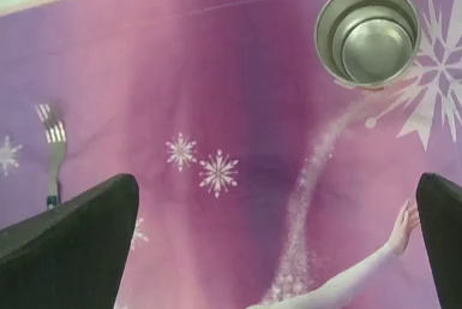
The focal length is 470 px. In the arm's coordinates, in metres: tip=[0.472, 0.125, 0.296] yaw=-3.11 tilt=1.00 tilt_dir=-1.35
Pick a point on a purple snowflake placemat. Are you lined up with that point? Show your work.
Purple snowflake placemat: at (187, 83)
Spot straight below the gripper: (369, 171)
Error right in the picture ≈ -0.176 m
Error up in the picture ≈ 0.085 m
Picture right, in the arm's axes = (cos(yaw), sin(yaw)) = (cos(-3.11), sin(-3.11)) = (-1.000, -0.032)
Picture up, in the arm's axes = (-sin(yaw), cos(yaw)) = (0.032, -1.000)
Move = error right × picture right + error up × picture up = -0.176 × (-1.000, -0.032) + 0.085 × (0.032, -1.000) = (0.179, -0.079) m
Target = tip + move = (0.472, 0.125) + (0.179, -0.079) = (0.651, 0.046) m
Distance to move = √(0.179² + (-0.079)²) = 0.196 m
Lined up (within 0.02 m)? 0.196 ≥ 0.02, so no
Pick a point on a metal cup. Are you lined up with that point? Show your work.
Metal cup: at (366, 30)
Spot straight below the gripper: (369, 171)
Error right in the picture ≈ 0.001 m
Error up in the picture ≈ 0.122 m
Picture right, in the arm's axes = (cos(yaw), sin(yaw)) = (cos(-3.11), sin(-3.11)) = (-1.000, -0.032)
Picture up, in the arm's axes = (-sin(yaw), cos(yaw)) = (0.032, -1.000)
Move = error right × picture right + error up × picture up = 0.001 × (-1.000, -0.032) + 0.122 × (0.032, -1.000) = (0.003, -0.122) m
Target = tip + move = (0.472, 0.125) + (0.003, -0.122) = (0.475, 0.003) m
Distance to move = √(0.003² + (-0.122)²) = 0.122 m
Lined up (within 0.02 m)? 0.122 ≥ 0.02, so no
